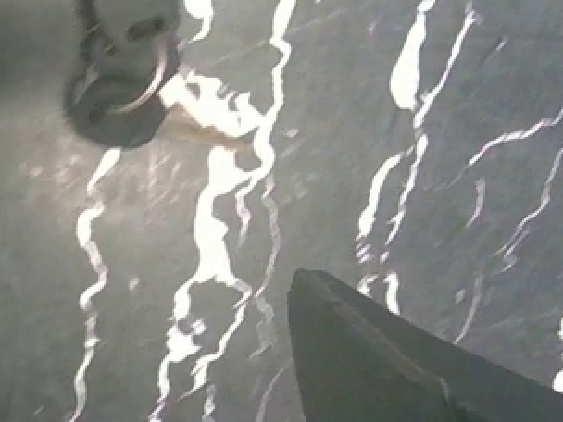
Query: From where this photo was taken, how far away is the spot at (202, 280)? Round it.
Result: 25 centimetres
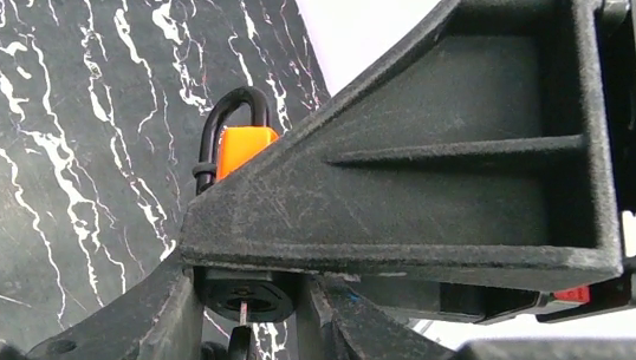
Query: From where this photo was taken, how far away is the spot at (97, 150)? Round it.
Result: 41 centimetres
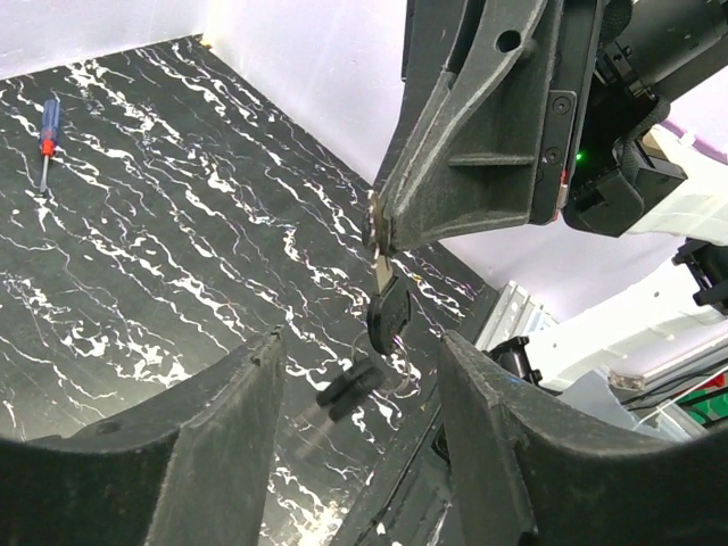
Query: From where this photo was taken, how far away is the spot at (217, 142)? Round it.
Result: 78 centimetres
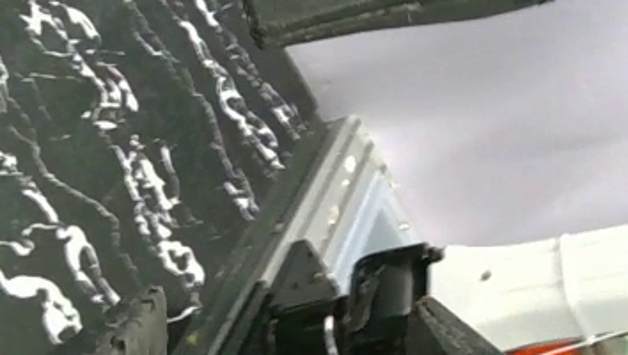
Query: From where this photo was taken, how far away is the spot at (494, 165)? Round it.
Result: 77 centimetres
